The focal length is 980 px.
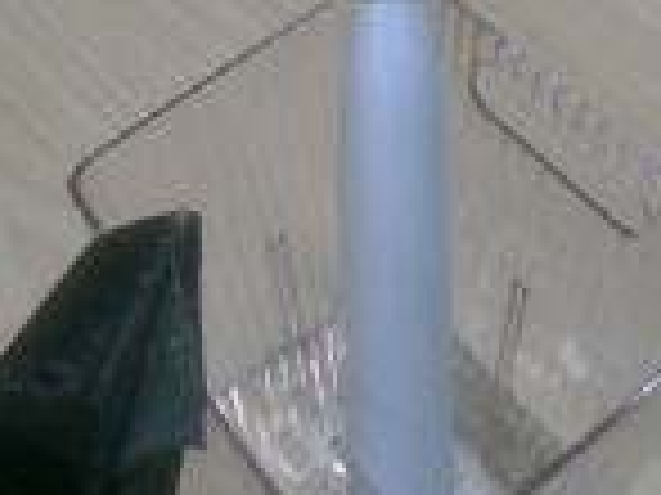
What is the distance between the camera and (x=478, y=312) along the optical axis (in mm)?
267

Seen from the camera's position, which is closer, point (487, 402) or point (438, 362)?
point (438, 362)

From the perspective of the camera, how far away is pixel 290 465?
0.894ft

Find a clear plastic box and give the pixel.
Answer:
(555, 204)

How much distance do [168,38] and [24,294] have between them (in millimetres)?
120

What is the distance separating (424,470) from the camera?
21.3 centimetres

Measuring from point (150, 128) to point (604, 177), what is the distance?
94mm

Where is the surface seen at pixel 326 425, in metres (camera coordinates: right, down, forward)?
(-0.001, 0.050, 0.279)

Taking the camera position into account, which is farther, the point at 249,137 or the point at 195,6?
the point at 195,6

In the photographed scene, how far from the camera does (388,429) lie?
0.694ft

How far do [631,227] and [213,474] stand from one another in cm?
13.9

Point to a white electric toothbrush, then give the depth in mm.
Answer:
(393, 236), 207 mm

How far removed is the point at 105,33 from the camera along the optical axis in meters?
0.38

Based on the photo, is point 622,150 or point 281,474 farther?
point 281,474

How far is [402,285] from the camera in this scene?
20.8cm

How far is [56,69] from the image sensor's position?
37.0 centimetres

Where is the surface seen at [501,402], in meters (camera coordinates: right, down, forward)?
(0.049, 0.044, 0.277)

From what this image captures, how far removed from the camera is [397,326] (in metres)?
0.21

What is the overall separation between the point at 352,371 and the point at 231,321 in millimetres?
61
